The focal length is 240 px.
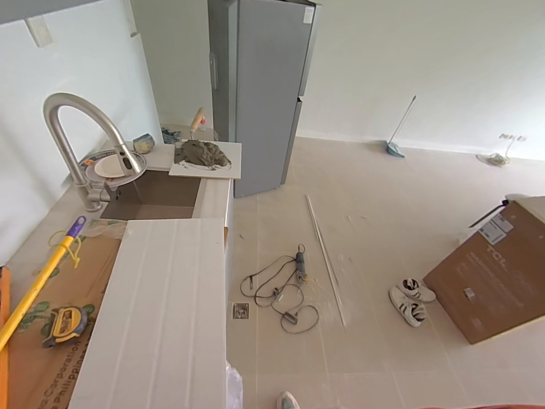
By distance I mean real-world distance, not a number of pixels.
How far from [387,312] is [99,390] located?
189.3 cm

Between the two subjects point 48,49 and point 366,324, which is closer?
point 48,49

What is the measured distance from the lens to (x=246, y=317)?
1605 millimetres

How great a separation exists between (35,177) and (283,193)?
6.737ft

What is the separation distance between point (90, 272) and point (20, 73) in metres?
0.62

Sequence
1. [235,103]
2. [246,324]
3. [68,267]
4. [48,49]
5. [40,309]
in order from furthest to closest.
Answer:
[235,103] > [246,324] > [48,49] > [68,267] > [40,309]

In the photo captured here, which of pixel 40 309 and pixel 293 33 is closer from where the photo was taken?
pixel 40 309

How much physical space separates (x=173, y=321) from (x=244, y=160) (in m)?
1.85

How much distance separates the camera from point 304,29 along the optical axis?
62.88 inches

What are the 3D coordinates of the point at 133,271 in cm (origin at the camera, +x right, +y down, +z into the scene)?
(-39.0, 18.7, 67.3)

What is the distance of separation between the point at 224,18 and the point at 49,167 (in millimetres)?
1314

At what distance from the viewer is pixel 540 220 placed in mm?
1310

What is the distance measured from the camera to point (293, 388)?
139.6 cm

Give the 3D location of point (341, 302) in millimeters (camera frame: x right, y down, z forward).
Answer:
(522, 734, 1806)

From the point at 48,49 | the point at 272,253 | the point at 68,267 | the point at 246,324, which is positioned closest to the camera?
the point at 68,267

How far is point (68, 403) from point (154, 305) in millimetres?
221

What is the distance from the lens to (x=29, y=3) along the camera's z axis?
412 millimetres

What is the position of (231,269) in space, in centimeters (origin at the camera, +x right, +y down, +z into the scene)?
(-30.3, 47.8, 176.4)

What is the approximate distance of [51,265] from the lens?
23.38 inches

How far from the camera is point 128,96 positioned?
1.44 meters

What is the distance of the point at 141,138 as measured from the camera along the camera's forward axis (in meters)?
1.13

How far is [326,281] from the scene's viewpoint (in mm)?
1899

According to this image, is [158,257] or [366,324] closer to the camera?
[158,257]
